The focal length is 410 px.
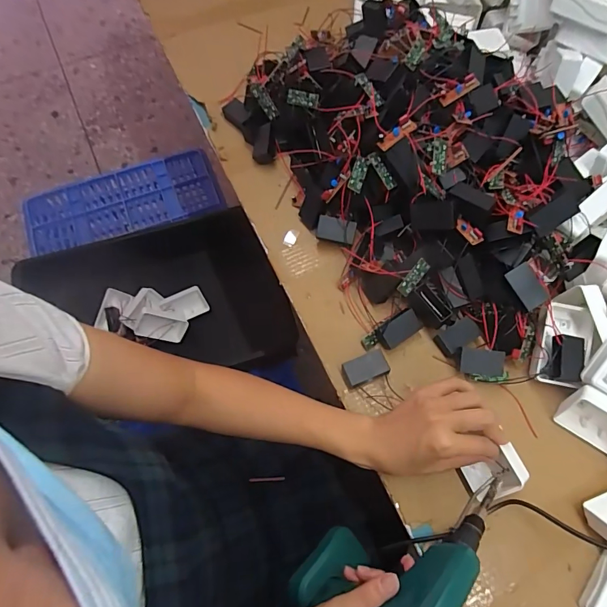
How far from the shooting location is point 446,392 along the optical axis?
14.90 inches

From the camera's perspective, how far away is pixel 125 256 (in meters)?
0.923

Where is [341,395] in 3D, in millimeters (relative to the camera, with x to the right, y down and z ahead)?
(45, 107, 458)

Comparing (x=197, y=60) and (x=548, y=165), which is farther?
(x=197, y=60)

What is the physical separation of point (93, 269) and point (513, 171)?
0.806m

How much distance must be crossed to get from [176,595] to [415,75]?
0.577 metres

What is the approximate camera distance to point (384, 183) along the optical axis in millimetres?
480

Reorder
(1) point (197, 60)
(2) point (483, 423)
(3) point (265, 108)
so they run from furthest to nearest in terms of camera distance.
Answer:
(1) point (197, 60) → (3) point (265, 108) → (2) point (483, 423)

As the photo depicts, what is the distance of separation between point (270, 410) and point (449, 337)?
220 mm

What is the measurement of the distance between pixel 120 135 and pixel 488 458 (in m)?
1.774

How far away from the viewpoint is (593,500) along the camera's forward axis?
1.207ft

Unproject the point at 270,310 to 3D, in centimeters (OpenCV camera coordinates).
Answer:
(-6.5, 1.9, 92.1)

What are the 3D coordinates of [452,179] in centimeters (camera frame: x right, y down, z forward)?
(17.7, -14.3, 47.0)

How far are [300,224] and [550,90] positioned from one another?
38.1 cm

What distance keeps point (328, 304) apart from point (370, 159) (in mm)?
178

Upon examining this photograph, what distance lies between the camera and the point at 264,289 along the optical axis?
93.1 cm

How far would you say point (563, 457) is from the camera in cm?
40.2

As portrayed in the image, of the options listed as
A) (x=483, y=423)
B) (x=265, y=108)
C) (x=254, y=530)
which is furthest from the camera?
(x=265, y=108)

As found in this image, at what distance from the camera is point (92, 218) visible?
3.791ft

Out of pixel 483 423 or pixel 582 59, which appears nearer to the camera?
pixel 483 423

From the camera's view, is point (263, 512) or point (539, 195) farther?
point (263, 512)

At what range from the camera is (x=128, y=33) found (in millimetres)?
1994

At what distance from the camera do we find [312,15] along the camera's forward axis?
73.6 centimetres
